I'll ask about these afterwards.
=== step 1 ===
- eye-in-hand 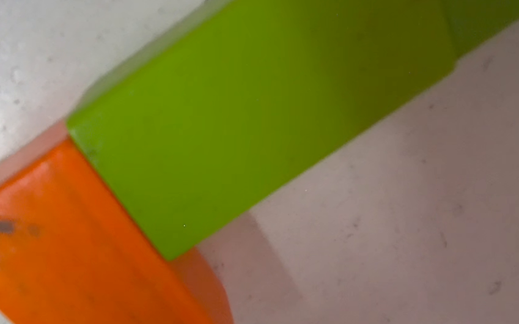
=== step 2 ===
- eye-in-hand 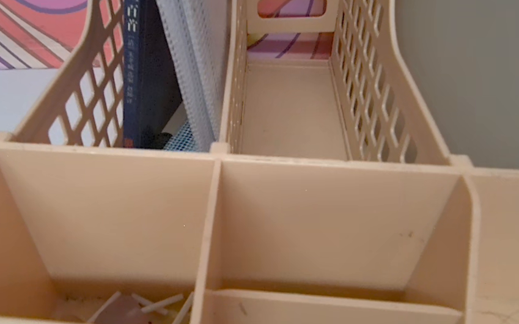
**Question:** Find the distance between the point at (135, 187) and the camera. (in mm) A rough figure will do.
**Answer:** 145mm.

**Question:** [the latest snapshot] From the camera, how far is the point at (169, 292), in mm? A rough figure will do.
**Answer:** 181mm.

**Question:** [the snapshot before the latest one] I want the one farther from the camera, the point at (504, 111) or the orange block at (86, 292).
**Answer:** The point at (504, 111).

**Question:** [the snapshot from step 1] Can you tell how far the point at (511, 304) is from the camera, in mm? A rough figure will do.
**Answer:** 144mm.

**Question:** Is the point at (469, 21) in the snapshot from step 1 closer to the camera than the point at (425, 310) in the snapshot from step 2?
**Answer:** Yes.

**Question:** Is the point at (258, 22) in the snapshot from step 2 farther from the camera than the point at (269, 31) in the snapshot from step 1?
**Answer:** Yes.

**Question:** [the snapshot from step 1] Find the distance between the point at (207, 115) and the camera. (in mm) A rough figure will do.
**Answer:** 68mm.

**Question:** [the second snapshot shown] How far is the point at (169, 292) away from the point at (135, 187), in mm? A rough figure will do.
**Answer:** 59mm.

